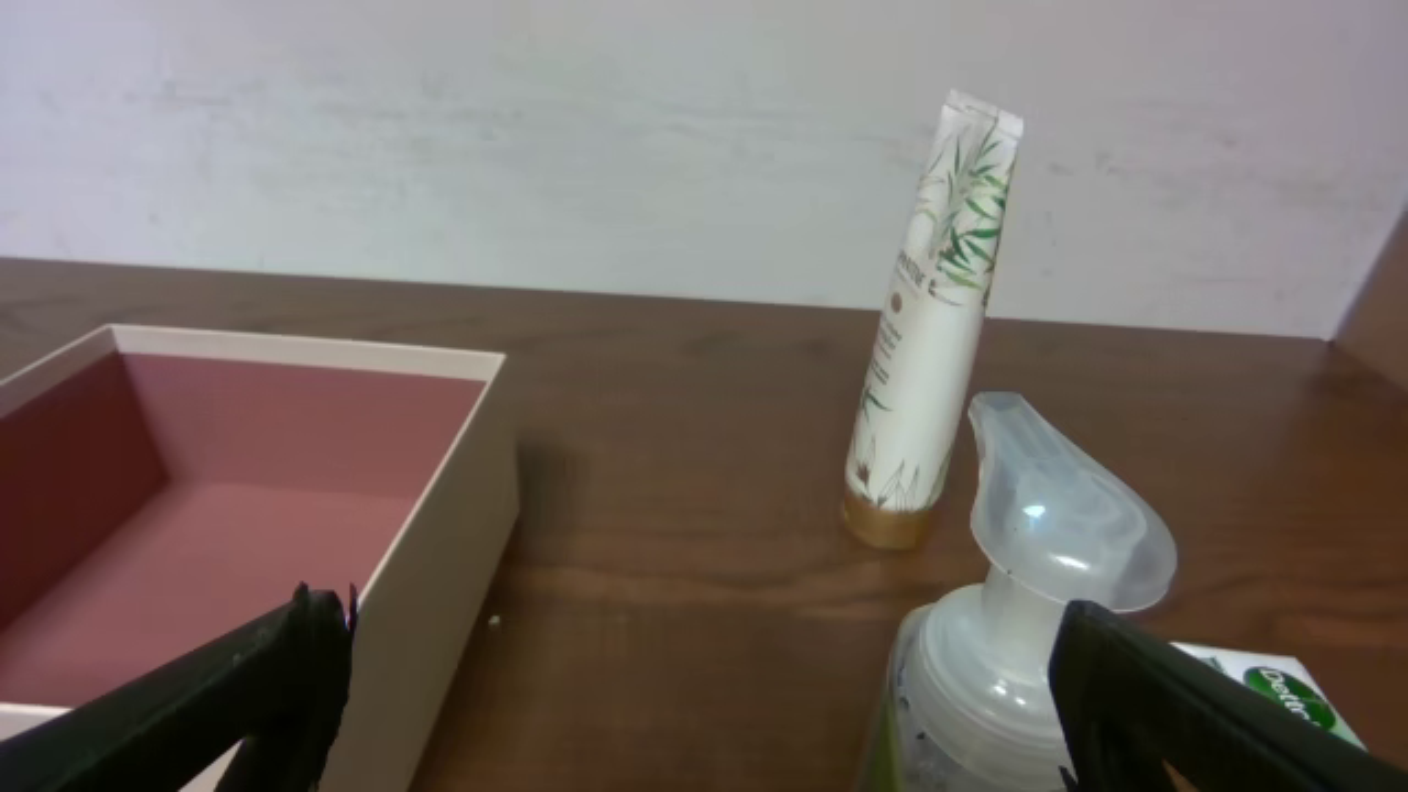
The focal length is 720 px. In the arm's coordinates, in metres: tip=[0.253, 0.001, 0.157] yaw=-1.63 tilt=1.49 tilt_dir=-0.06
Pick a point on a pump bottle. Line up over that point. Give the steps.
Pump bottle: at (1035, 639)
Going straight down, the gripper lands: below the image
Offset right in the image ≈ 0.064 m
Offset up in the image ≈ 0.029 m
Image right, in the arm's axes = (cos(yaw), sin(yaw)) = (cos(-1.63), sin(-1.63)) = (-0.059, -0.998)
Image up, in the arm's axes = (-sin(yaw), cos(yaw)) = (0.998, -0.059)
Move = offset right × image right + offset up × image up = 0.064 × (-0.059, -0.998) + 0.029 × (0.998, -0.059) = (0.025, -0.066) m
Target = tip + move = (0.253, 0.001) + (0.025, -0.066) = (0.278, -0.065) m
Length of the move = √(0.025² + (-0.066)²) = 0.071 m
Lined up before moving (within 0.02 m)? 0.071 ≥ 0.02, so no
